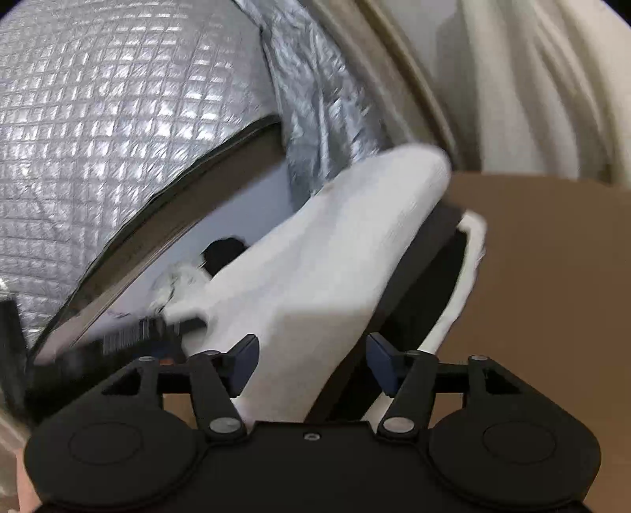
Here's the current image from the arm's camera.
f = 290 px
What is the depth value of point [105, 196]? Reply in plain English.
The distance from the camera to point [105, 196] comes out to 576 millimeters.
Guess how far point [538, 229] is from the lens. Reply in plain English.
In this image, the depth of point [538, 229] is roughly 328 millimeters.
Tell me the distance between the camera and point [301, 103]. Reply in plain English.
From the viewpoint of this photo, point [301, 103] is 890 millimeters away.
How far is point [433, 368] away from point [497, 343]? Reply in plain English.
The vector from point [433, 368] to point [497, 343] has a length of 256 millimeters.
What distance separates point [433, 368] from the camera? Reply in plain English.
The z-distance from the camera to point [433, 368] is 83 millimeters.
